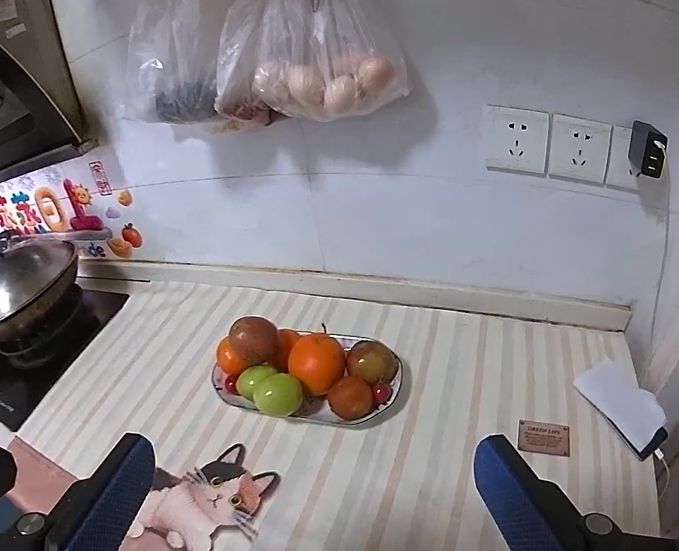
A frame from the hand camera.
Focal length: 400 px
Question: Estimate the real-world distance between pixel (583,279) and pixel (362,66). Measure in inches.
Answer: 18.3 inches

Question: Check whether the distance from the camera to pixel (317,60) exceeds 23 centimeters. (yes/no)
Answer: yes

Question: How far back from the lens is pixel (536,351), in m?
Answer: 0.577 meters

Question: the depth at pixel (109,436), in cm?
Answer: 51.7 centimeters

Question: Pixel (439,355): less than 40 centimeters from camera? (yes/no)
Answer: no

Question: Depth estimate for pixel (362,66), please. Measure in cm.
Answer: 43.1 centimeters

